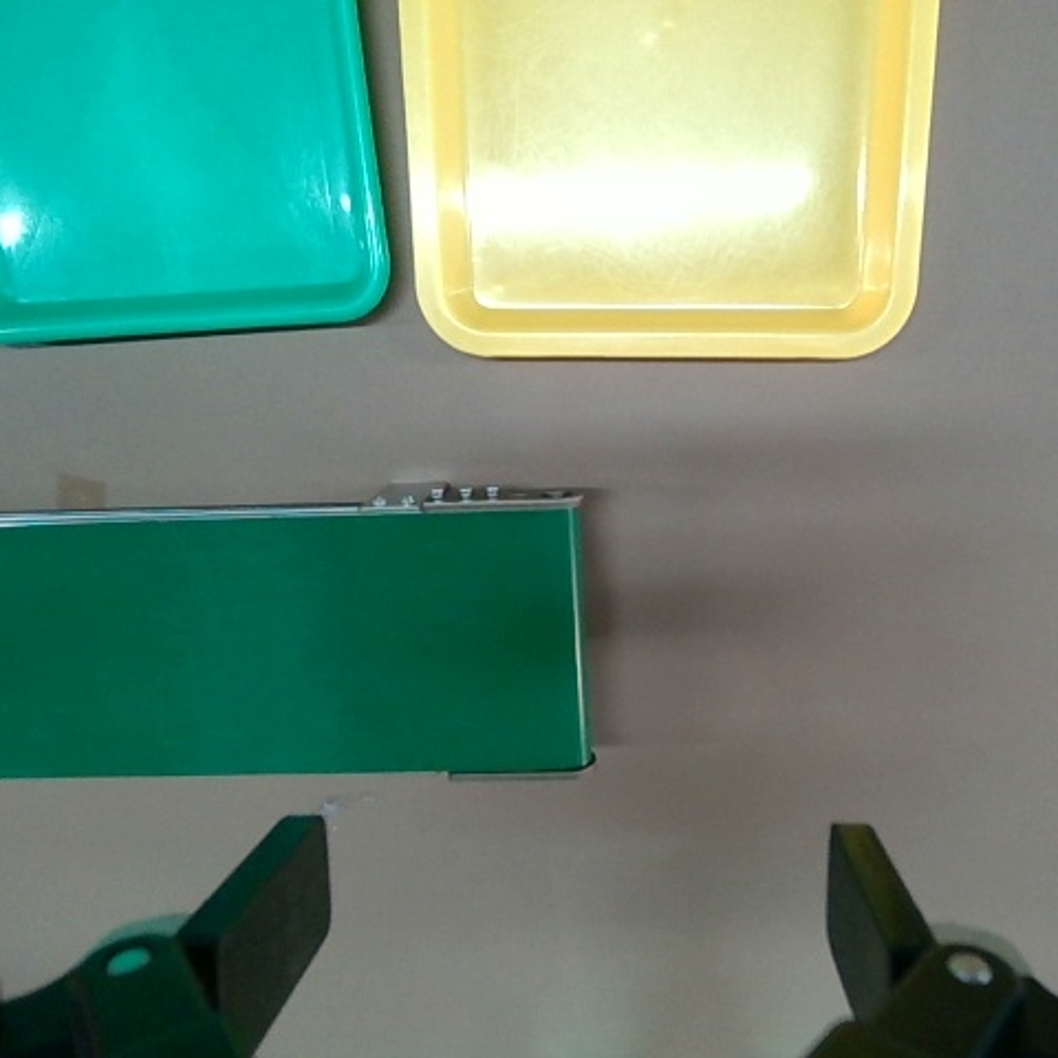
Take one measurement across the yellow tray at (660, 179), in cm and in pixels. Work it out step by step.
True size ~ 26.5 cm
Edges: (411, 179), (924, 179)
Size in pixels = 924 - 411 = 513 px
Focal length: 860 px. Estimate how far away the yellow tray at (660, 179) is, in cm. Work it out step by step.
Distance from the camera = focal length * true size / size in pixels = 860 * 26.5 / 513 = 44.4 cm
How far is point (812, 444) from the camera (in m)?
0.497
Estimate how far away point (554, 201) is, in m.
0.464
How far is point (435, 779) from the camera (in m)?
0.558
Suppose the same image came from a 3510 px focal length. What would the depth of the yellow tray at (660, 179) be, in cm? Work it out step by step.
Distance from the camera = focal length * true size / size in pixels = 3510 * 26.5 / 513 = 181.3 cm
